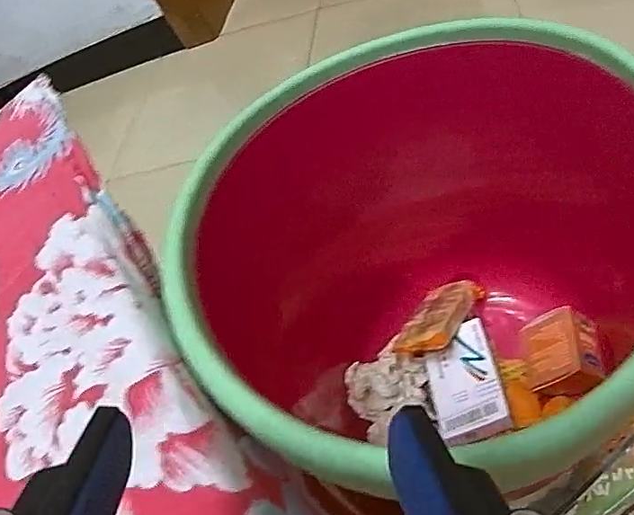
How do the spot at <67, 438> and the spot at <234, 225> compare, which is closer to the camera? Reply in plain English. Looking at the spot at <67, 438> and the spot at <234, 225>, the camera sits closer to the spot at <67, 438>.
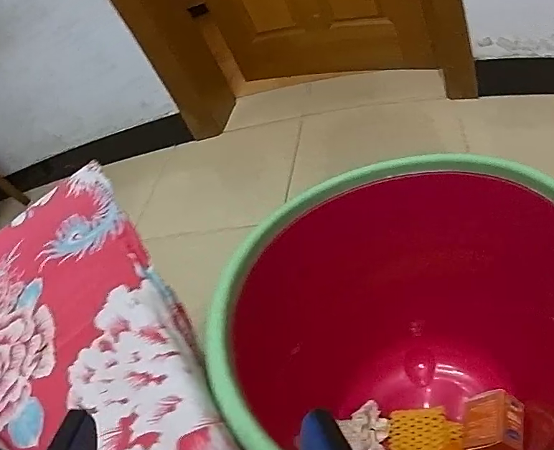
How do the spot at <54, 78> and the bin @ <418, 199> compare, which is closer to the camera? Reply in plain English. Looking at the spot at <54, 78> and the bin @ <418, 199>, the camera sits closer to the bin @ <418, 199>.
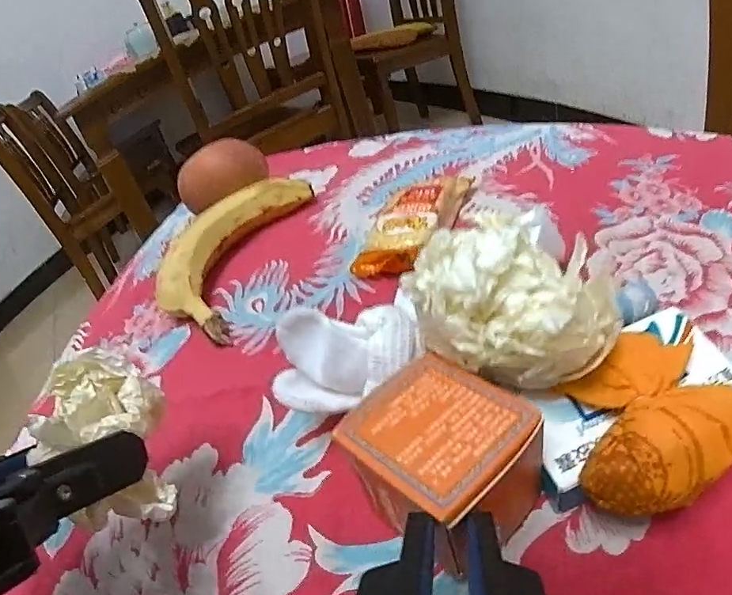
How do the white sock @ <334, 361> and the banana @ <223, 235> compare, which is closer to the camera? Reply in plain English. Looking at the white sock @ <334, 361> and the banana @ <223, 235>, the camera sits closer to the white sock.
